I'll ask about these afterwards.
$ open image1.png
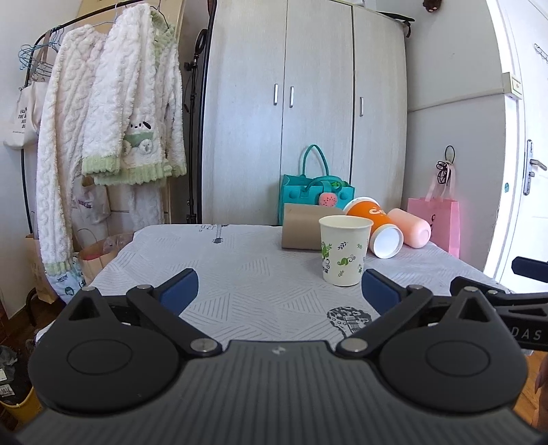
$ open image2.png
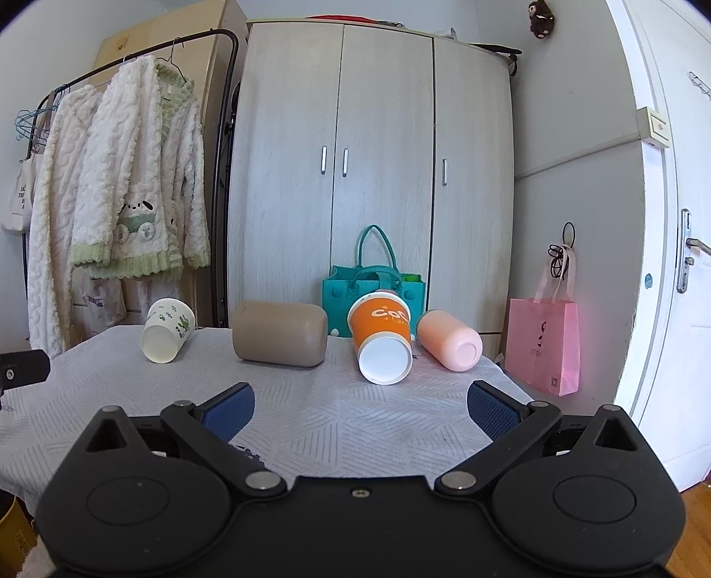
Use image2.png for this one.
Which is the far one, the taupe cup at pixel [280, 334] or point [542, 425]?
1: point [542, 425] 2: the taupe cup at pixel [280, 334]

2: the taupe cup at pixel [280, 334]

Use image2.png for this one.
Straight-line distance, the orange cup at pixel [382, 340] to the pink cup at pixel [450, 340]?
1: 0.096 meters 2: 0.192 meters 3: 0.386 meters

1: 0.096 meters

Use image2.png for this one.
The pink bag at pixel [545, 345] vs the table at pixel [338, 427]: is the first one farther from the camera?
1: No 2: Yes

2: Yes

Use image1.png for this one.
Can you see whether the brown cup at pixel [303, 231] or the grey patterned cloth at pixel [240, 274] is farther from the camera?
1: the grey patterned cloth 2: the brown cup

2: the brown cup

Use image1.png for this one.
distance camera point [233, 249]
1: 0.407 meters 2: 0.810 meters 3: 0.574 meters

1: 0.407 meters

